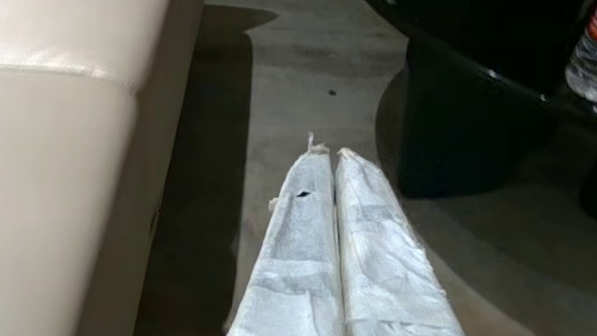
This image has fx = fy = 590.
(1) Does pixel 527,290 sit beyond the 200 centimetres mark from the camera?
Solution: No
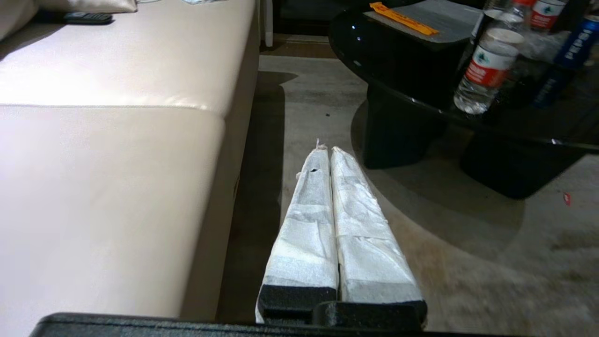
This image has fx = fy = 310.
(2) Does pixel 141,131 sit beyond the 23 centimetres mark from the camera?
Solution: Yes
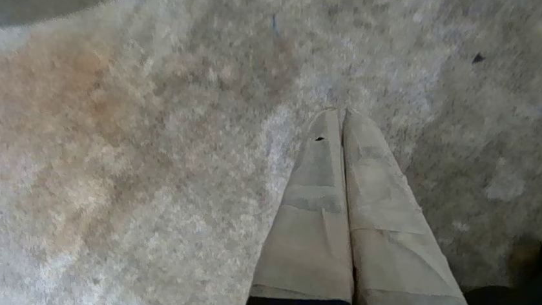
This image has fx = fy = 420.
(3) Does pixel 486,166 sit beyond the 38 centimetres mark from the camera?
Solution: Yes
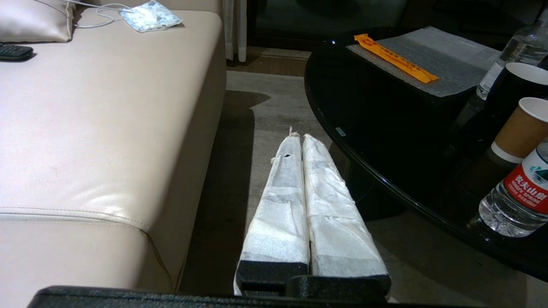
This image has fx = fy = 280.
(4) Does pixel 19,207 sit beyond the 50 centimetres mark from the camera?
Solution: No
